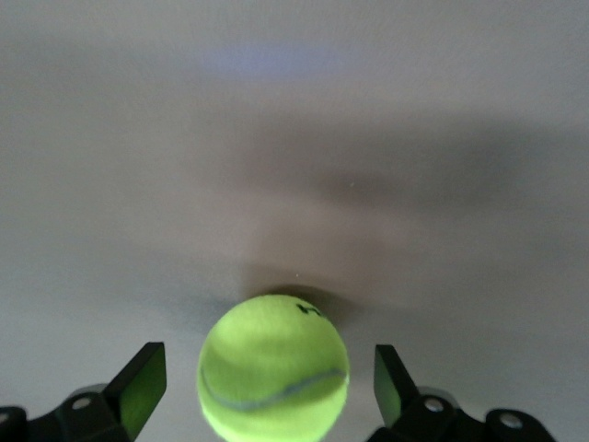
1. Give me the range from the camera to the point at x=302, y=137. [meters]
I'd estimate 0.119m.
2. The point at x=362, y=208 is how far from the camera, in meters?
The point at x=362, y=208 sits about 0.130m away.
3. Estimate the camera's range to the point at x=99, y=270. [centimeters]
Depth: 15.7cm.
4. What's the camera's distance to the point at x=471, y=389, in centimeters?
Depth: 17.3cm.
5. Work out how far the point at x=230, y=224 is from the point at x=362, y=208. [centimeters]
About 5.1cm apart.
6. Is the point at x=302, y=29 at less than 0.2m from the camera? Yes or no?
Yes
